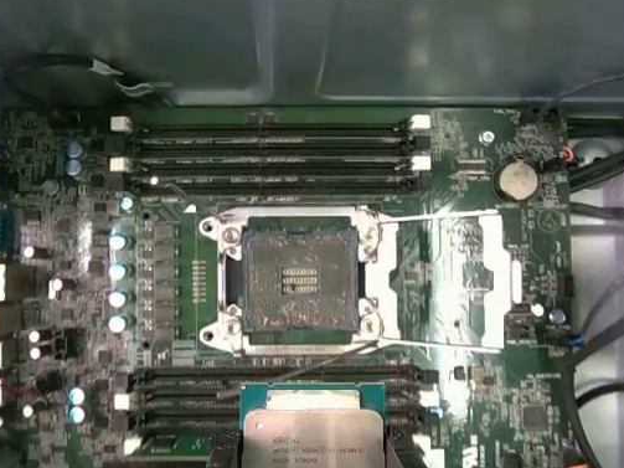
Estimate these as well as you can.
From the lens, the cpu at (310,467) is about 146 mm away.
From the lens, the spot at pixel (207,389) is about 243 mm away.
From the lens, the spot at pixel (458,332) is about 258 mm away.
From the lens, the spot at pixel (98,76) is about 219 mm away.
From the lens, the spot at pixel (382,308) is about 249 mm away.
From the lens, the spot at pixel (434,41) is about 196 mm away.
